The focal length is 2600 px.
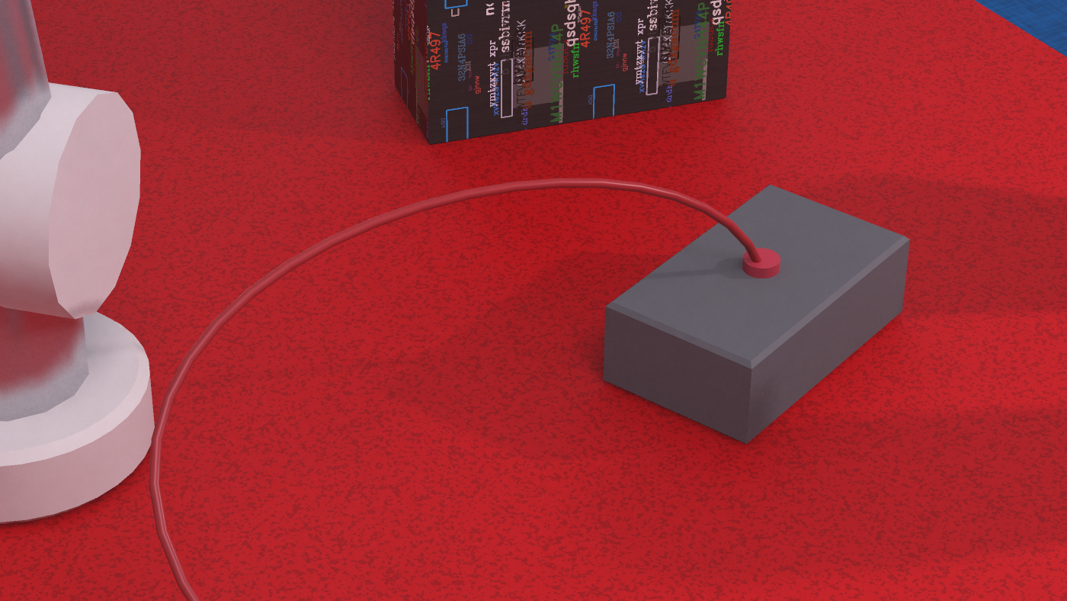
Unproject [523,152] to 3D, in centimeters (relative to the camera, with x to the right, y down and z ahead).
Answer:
(-0.5, -7.1, 125.4)

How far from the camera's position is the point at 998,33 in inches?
53.54

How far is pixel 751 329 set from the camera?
1.058m

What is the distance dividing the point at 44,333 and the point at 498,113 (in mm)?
329

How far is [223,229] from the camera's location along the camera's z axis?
1.195 m

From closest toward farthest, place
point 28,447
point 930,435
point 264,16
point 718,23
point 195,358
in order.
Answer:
point 195,358, point 28,447, point 930,435, point 718,23, point 264,16

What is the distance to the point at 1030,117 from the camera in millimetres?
1287

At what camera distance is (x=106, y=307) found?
1.140m

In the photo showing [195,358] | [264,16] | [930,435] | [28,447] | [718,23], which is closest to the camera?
[195,358]

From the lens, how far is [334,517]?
1.020 metres

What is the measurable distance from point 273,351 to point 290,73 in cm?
24.6

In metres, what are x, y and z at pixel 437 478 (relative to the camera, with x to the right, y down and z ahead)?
(-0.038, 0.071, 1.041)

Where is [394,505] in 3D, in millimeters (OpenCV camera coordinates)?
(-55, 81, 1026)

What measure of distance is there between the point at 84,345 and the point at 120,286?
128 millimetres

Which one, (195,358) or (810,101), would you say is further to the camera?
(810,101)

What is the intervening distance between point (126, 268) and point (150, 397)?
0.439ft

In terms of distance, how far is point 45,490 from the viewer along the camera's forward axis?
1006 mm

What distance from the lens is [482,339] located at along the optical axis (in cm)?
112.3

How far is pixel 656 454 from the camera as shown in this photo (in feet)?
3.462

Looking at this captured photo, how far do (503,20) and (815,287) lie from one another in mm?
237

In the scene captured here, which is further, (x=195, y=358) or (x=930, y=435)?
(x=930, y=435)

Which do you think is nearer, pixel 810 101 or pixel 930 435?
pixel 930 435

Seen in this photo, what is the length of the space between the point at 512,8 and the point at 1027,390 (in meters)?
0.312
